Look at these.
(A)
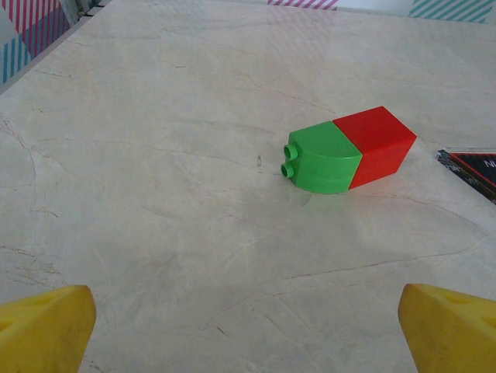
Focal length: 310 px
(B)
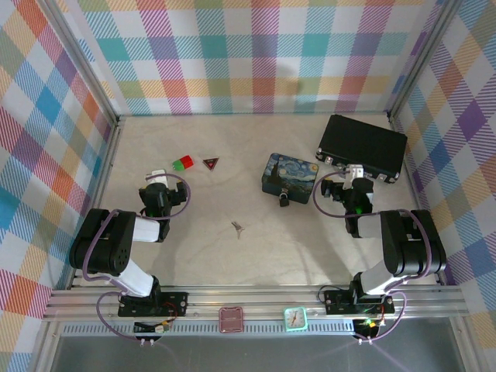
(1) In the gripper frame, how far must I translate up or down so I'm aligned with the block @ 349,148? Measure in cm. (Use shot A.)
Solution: 1.8 cm up
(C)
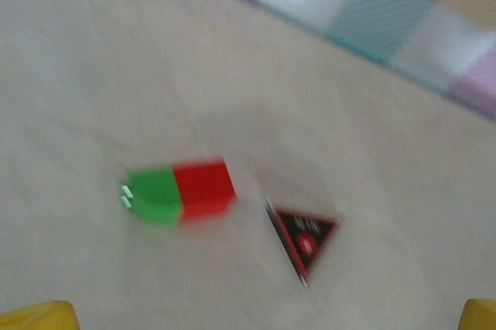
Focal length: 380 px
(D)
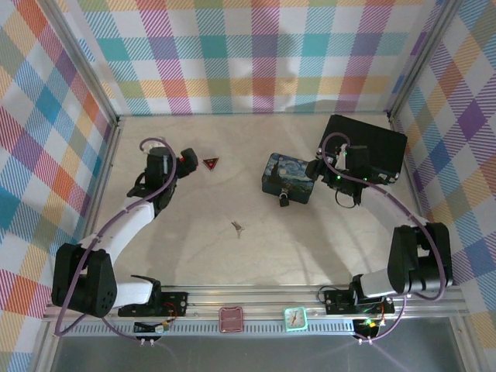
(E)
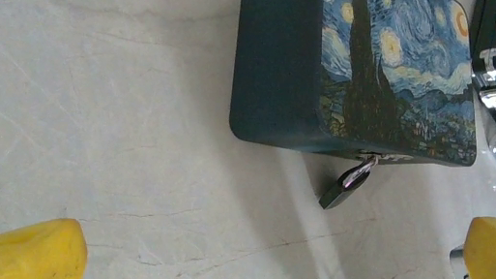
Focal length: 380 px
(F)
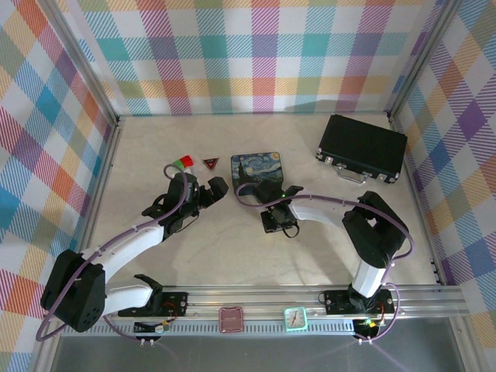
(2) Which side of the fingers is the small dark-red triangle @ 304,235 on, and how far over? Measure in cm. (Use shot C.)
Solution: 3.1 cm to the right
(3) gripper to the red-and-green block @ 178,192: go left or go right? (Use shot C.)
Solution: left
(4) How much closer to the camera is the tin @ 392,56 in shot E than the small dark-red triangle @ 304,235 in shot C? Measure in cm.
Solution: 7.5 cm
